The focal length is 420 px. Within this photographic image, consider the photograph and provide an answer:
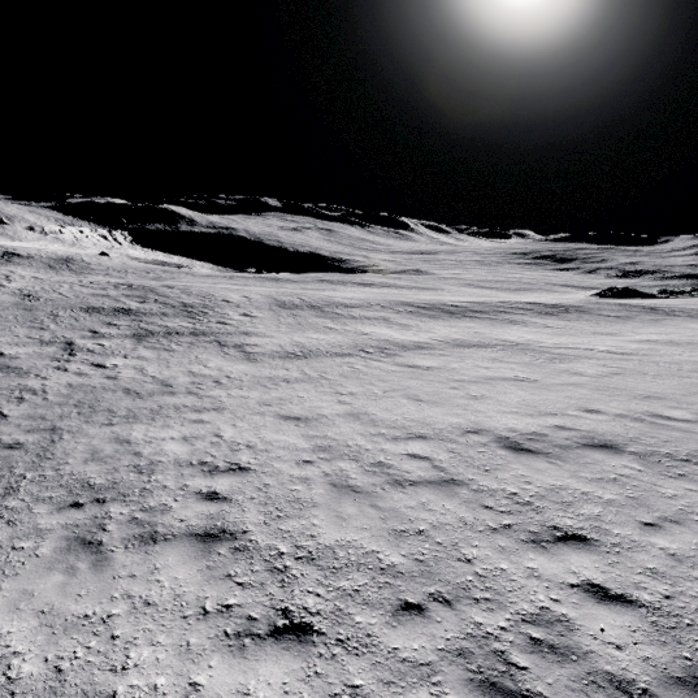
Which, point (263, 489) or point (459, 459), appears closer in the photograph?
point (263, 489)

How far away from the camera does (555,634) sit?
14.6ft

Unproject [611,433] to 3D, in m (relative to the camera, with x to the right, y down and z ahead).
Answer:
(6.20, 2.00, 9.96)

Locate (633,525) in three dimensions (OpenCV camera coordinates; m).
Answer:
(4.27, 2.66, 6.35)

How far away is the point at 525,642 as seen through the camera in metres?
4.37

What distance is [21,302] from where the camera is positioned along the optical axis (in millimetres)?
27050

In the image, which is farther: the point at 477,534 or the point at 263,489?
the point at 263,489

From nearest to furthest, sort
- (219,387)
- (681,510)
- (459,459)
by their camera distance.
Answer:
(681,510)
(459,459)
(219,387)

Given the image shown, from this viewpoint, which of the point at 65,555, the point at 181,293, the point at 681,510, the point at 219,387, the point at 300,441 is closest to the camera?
the point at 65,555

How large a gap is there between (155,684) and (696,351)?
26.3 m

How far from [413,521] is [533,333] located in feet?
81.8

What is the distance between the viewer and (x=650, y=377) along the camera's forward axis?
1545 centimetres

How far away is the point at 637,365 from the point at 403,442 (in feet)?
44.8

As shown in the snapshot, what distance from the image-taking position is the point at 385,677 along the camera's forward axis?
4.00 metres

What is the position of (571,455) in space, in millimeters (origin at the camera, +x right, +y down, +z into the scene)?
(4627, 2228, 8772)

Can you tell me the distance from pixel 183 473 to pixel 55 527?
86.3 inches

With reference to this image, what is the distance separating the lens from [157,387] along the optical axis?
14145 millimetres

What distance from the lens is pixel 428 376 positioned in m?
16.0

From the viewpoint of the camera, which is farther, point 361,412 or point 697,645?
point 361,412

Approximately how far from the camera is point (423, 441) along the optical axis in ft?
31.6

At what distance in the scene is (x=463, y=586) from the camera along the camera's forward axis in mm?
5144

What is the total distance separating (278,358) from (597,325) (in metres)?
26.5

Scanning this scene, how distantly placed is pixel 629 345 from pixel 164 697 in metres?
26.9
